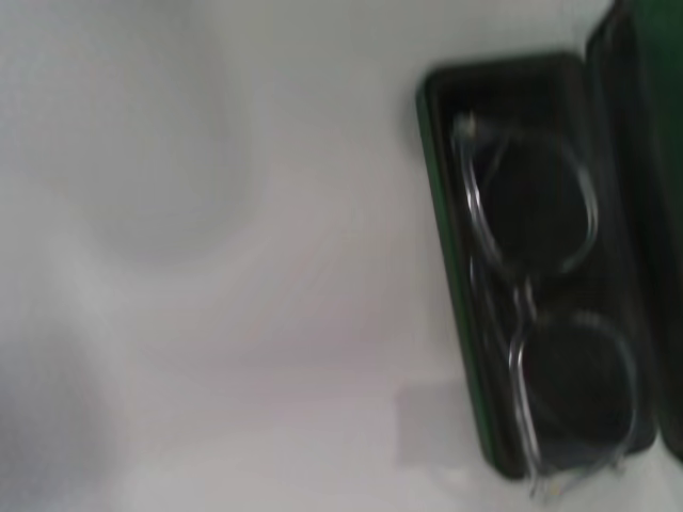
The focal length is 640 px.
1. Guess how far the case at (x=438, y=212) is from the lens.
Roughly 259 millimeters.
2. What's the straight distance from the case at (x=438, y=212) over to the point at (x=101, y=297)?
Around 133 millimeters, point to point.
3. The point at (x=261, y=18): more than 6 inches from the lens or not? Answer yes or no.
yes
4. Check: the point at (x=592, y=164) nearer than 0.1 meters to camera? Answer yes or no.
no
